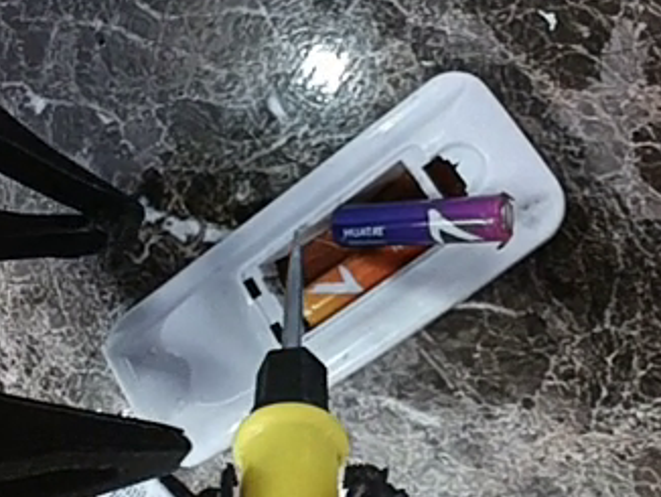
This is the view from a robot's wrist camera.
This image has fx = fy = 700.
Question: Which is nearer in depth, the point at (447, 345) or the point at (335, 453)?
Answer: The point at (335, 453), it seems.

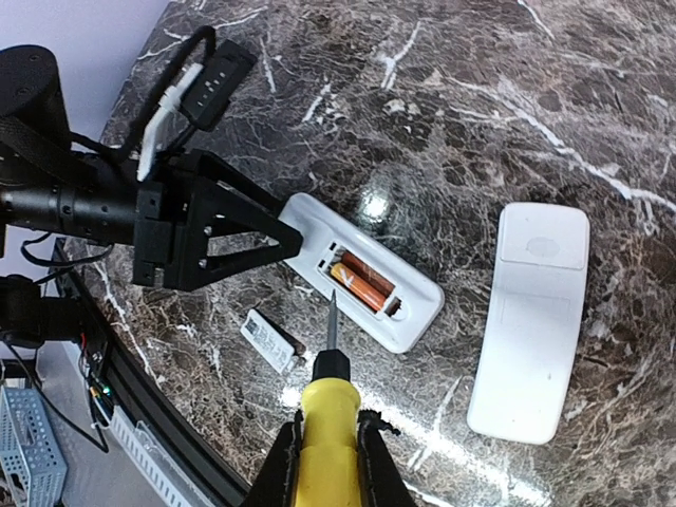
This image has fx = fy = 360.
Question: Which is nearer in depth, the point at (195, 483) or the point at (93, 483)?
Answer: The point at (195, 483), it seems.

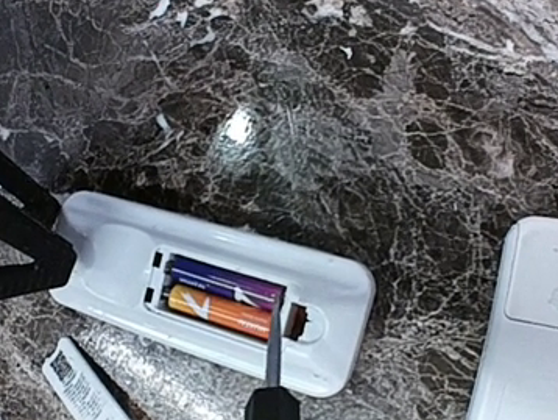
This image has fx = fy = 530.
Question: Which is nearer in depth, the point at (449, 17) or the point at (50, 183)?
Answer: The point at (449, 17), it seems.

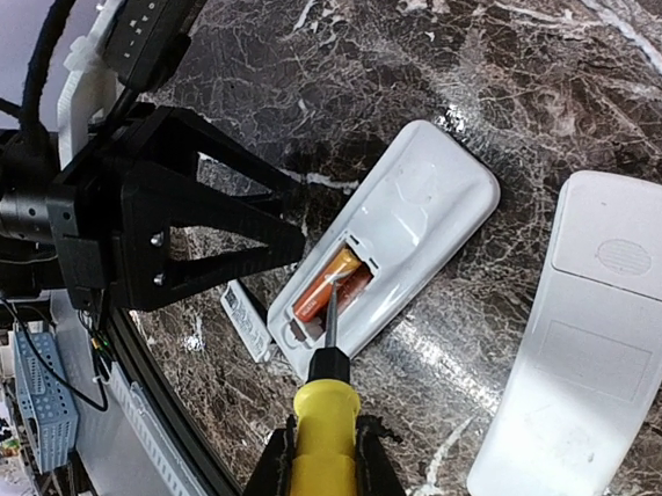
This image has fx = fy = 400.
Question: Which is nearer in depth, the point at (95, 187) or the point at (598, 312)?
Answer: The point at (598, 312), it seems.

